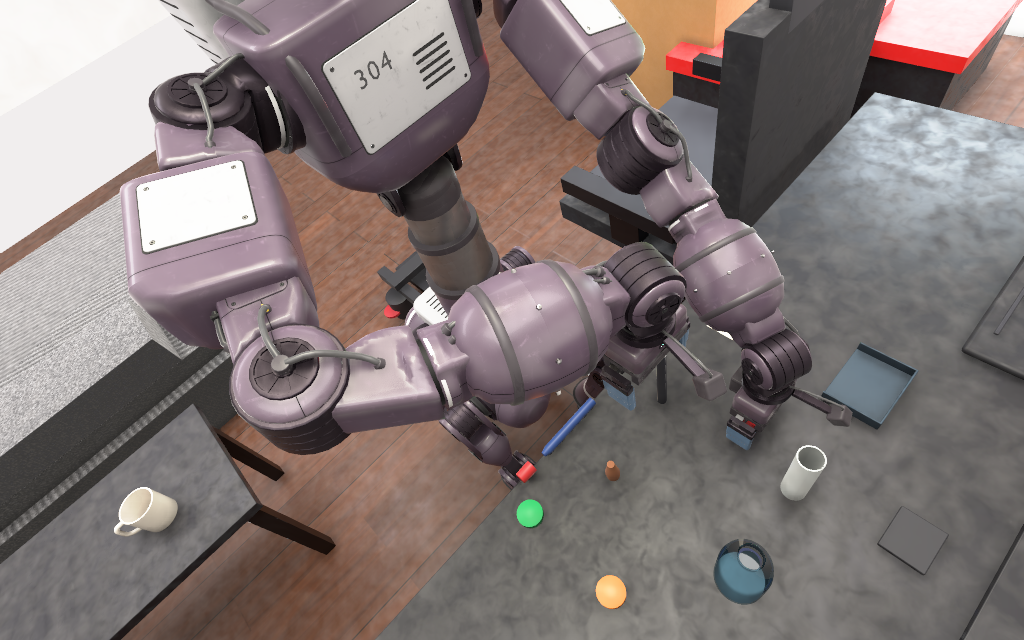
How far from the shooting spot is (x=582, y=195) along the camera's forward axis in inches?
56.28

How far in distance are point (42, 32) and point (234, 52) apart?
5640mm

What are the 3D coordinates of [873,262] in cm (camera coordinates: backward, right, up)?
(-100.7, 67.9, 10.8)

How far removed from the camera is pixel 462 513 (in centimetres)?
167.6

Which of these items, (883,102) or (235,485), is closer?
(883,102)

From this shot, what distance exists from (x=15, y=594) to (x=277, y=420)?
153.9 cm

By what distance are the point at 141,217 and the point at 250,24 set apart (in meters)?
0.269

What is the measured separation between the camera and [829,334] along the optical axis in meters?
0.946

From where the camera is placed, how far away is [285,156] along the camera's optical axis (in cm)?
311.8

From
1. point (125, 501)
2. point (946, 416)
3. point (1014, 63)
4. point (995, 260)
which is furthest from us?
point (1014, 63)

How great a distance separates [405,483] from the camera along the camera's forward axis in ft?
5.833

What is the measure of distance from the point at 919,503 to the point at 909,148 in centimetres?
77.5

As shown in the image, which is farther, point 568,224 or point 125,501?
point 568,224

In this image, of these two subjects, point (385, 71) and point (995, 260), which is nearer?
point (385, 71)

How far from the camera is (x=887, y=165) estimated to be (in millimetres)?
1128

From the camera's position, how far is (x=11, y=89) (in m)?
4.514

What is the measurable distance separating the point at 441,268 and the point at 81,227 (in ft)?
8.134

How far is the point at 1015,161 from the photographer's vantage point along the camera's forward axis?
3.478 feet

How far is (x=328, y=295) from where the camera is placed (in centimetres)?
237.3

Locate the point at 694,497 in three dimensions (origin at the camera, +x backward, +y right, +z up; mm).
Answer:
(-845, 288, -280)

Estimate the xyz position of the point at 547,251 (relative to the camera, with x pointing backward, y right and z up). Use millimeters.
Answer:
(-2218, 147, 284)

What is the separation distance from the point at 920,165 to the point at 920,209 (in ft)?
0.420

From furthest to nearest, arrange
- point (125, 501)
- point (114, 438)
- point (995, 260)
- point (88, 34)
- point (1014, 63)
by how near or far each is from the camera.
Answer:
point (88, 34), point (1014, 63), point (114, 438), point (125, 501), point (995, 260)
